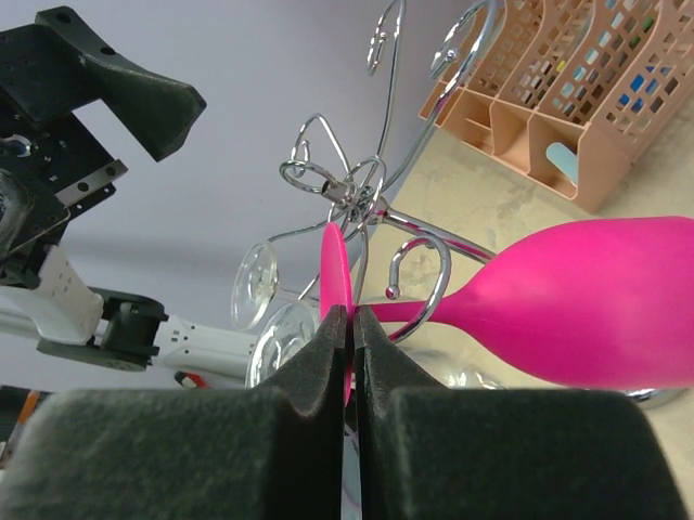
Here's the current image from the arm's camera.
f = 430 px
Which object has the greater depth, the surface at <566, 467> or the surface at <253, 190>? surface at <253, 190>
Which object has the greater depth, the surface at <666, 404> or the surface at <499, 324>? surface at <666, 404>
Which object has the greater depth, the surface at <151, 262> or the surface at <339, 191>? surface at <151, 262>
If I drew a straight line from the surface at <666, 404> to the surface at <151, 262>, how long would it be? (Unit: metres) 0.837
